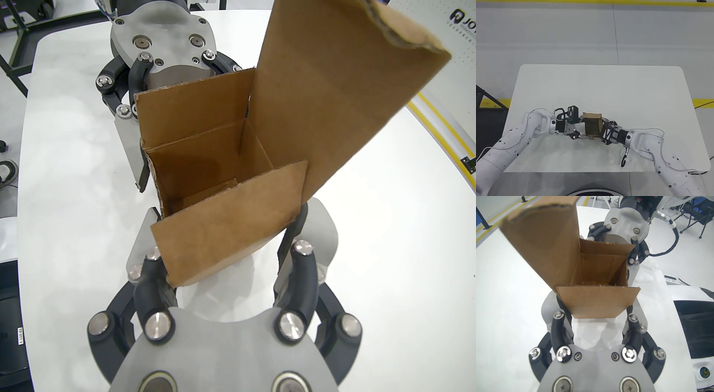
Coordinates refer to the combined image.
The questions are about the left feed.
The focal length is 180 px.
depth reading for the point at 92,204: 18.3 centimetres
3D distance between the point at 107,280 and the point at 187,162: 12.7 centimetres
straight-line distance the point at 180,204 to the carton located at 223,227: 10.6 centimetres
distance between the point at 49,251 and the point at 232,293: 17.2 centimetres
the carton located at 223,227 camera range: 8.3 centimetres
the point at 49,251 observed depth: 16.2 centimetres
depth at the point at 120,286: 15.9 centimetres
